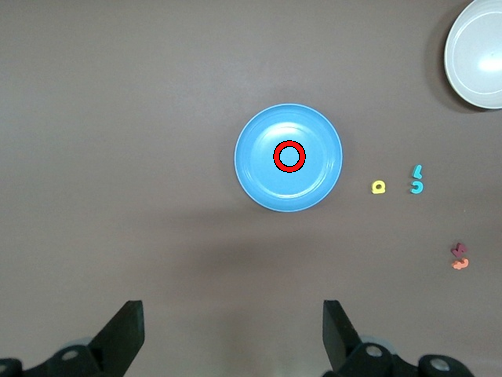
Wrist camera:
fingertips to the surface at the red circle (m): 0.432
